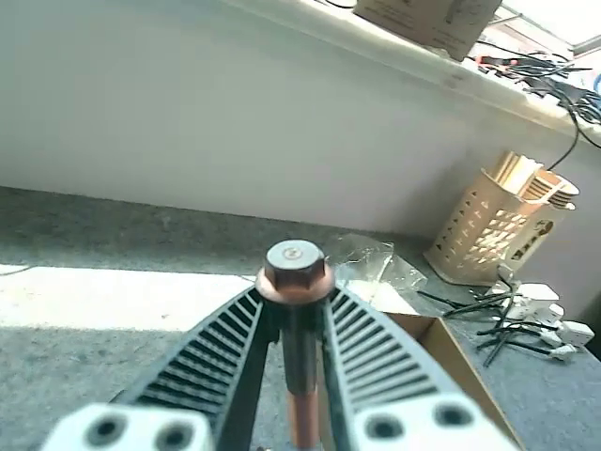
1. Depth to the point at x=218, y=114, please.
approx. 47.0 cm
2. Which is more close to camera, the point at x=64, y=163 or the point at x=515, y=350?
the point at x=64, y=163
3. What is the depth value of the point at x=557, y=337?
approx. 61.6 cm
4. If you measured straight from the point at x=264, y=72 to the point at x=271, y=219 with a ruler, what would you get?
approx. 21.5 cm
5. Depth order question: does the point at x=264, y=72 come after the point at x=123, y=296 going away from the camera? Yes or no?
yes
